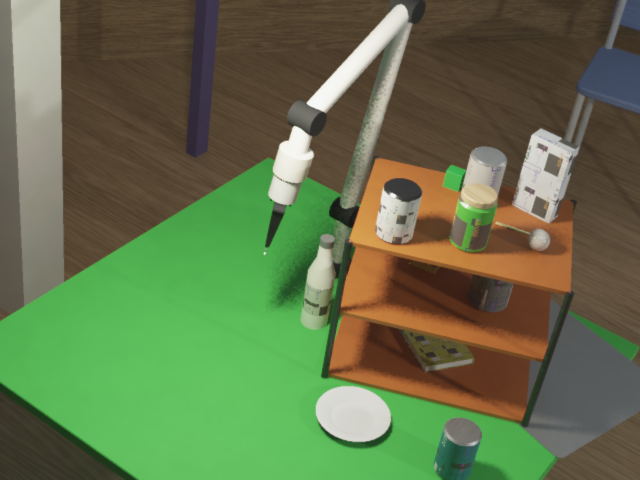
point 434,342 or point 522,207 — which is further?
point 434,342

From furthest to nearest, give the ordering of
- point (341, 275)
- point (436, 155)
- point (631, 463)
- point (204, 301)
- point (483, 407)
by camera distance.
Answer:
point (436, 155) > point (631, 463) > point (204, 301) > point (483, 407) > point (341, 275)

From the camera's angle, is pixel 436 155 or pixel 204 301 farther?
pixel 436 155

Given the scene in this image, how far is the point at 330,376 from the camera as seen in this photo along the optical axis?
227.3cm

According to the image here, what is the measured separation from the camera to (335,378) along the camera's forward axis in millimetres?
2273

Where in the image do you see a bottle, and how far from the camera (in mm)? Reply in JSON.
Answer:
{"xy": [319, 286], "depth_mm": 2319}

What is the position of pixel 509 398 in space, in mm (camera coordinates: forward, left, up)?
(2280, -400, -334)

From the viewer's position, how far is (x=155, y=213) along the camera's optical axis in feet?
12.08

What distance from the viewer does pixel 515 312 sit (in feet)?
7.33

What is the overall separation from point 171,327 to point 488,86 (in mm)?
2774

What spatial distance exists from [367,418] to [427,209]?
440mm

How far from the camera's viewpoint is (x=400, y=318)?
2.17 metres

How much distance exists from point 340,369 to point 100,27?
8.461ft

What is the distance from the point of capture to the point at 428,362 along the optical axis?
2.31 m

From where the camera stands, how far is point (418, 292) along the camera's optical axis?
2247mm

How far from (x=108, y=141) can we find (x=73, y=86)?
1.388 feet

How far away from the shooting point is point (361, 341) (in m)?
2.36

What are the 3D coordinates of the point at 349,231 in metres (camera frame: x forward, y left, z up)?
(2.490, -0.068, 0.020)
